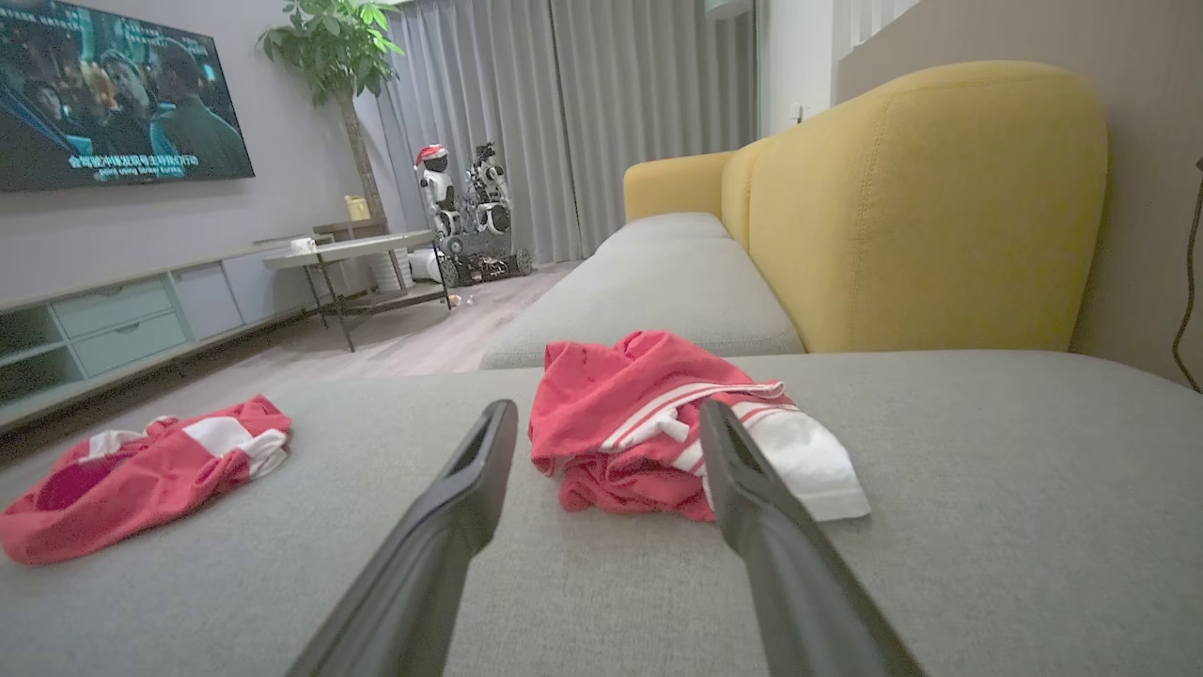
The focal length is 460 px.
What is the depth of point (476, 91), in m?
3.579
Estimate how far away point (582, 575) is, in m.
0.270
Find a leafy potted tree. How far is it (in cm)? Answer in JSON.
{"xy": [332, 43], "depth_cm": 281.0}
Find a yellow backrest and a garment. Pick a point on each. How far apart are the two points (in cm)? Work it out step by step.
Yellow backrest: at (925, 205), depth ≈ 55.8 cm
Garment: at (616, 412), depth ≈ 30.8 cm
Gap across the image ≈ 45.0 cm
Depth gap = 55.8 - 30.8 = 25.0 cm
Distance = sqrt(gap across the image^2 + depth gap^2) = sqrt(45.0^2 + 25.0^2) = 51.5 cm
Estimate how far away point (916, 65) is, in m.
1.021
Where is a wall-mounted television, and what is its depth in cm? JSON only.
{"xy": [118, 118], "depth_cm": 190.3}
